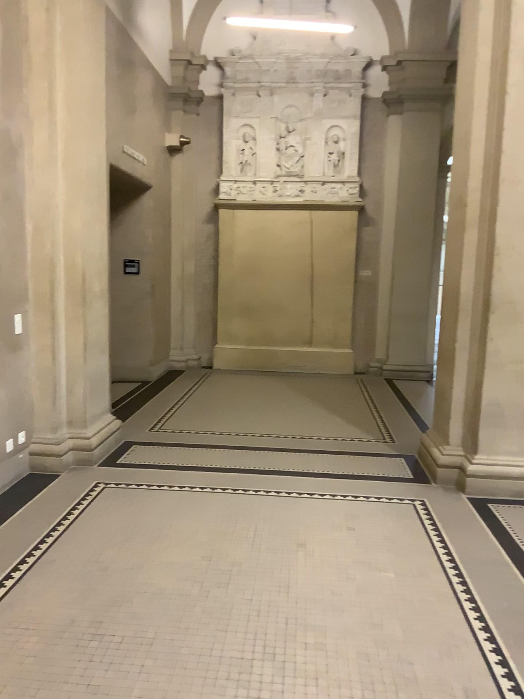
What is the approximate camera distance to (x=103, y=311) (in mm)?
4824

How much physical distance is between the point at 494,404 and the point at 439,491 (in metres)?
0.76

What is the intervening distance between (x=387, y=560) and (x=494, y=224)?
248 centimetres

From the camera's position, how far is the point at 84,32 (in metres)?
4.54

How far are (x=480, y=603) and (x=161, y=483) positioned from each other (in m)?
2.33

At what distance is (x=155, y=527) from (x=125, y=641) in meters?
1.09

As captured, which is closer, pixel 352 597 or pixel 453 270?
pixel 352 597

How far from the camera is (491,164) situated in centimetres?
414

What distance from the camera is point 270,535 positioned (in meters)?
3.52

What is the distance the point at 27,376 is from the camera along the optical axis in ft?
14.7

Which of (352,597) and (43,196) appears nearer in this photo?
(352,597)

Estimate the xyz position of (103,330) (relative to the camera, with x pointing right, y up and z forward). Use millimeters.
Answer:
(-1314, 95, 4848)

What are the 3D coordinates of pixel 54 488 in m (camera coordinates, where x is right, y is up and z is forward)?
(-1.46, -1.04, 4.10)

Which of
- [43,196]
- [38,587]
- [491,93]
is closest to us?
[38,587]

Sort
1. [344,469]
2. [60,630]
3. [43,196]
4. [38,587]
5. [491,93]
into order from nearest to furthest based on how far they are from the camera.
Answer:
[60,630]
[38,587]
[491,93]
[43,196]
[344,469]

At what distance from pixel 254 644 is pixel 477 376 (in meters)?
2.64

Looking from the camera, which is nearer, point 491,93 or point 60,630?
point 60,630

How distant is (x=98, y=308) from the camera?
188 inches

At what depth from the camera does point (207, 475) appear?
4.48 m

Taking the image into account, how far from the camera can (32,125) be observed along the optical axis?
165 inches

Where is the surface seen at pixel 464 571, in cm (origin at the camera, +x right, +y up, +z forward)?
(110, -124, 315)

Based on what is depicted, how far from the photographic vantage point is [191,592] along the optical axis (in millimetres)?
2879

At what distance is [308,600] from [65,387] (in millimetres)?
2751
